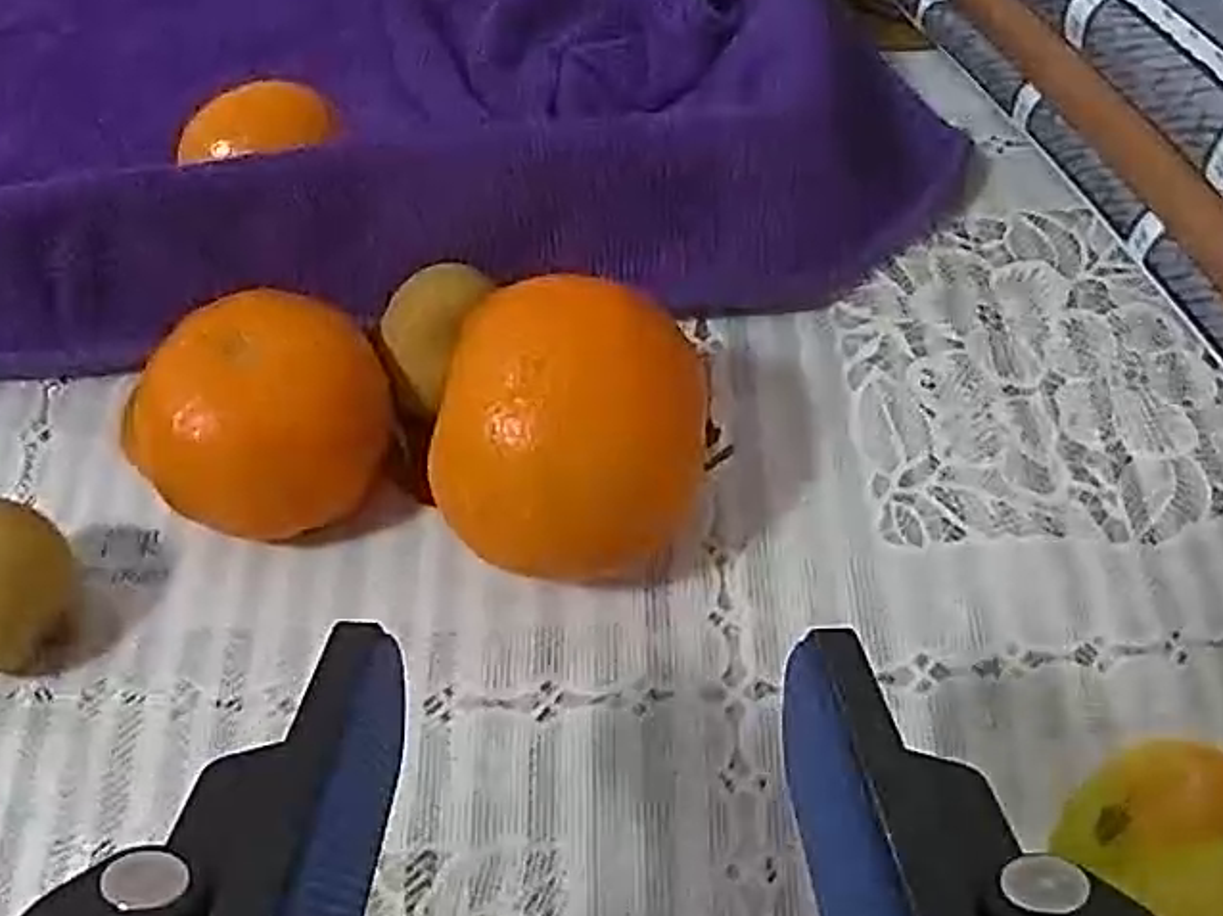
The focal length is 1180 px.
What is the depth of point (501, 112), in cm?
24.5
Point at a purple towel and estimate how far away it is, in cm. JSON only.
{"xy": [574, 45], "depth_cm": 25.8}
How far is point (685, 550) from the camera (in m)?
0.18
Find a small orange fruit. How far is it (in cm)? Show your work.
Pixel: (255, 416)
Endpoints: (219, 529), (307, 298)
Size in pixels = sqrt((307 - 219)^2 + (529 - 298)^2) = 247 px
True size ≈ 3.8 cm
Distance = focal length * true size / size in pixels = 1180 * 3.8 / 247 = 18.2 cm
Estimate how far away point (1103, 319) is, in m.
0.20
